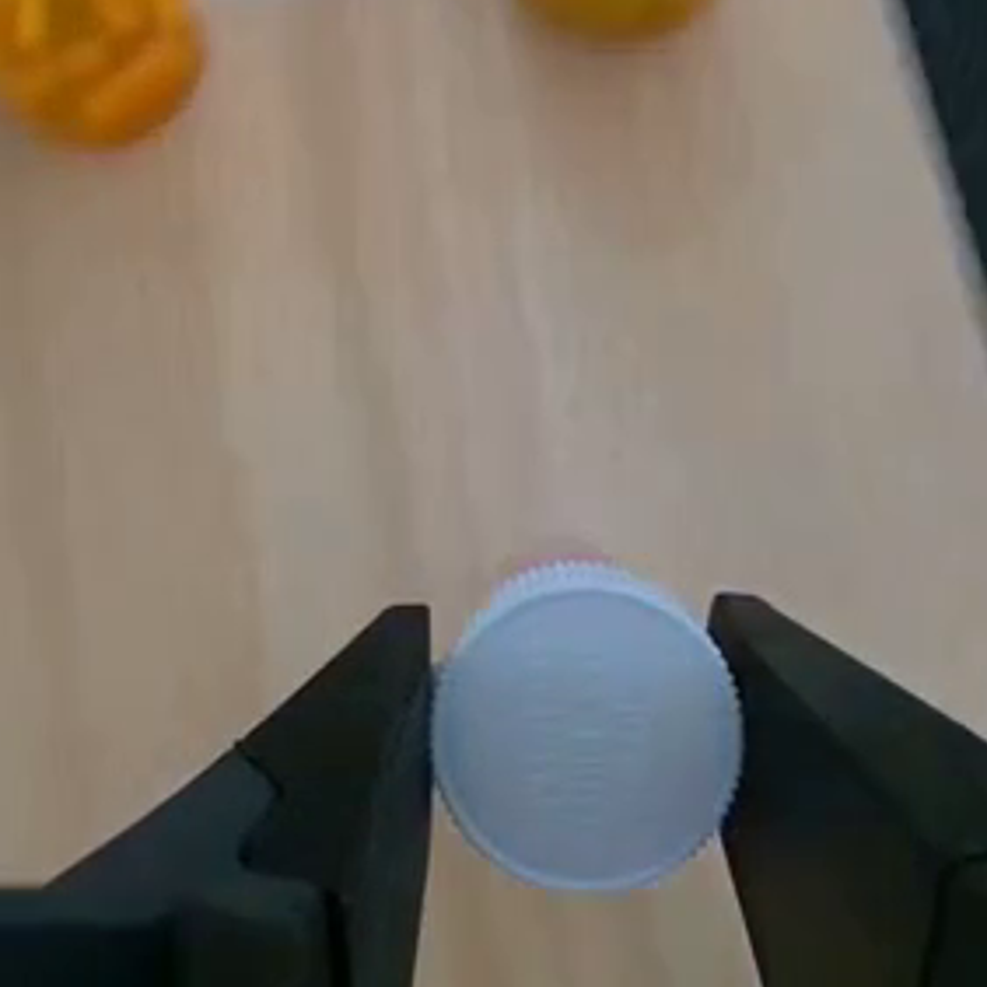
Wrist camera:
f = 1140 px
[request] What's the actual width across the pink bottle at (589, 726)? Reply in plain English.
[reply] The pink bottle at (589, 726) is approximately 2.5 cm in width.
[request] What depth does the camera see the pink bottle at (589, 726) at? Reply in plain English.
[reply] The camera's distance to the pink bottle at (589, 726) comes out to 9.2 cm.
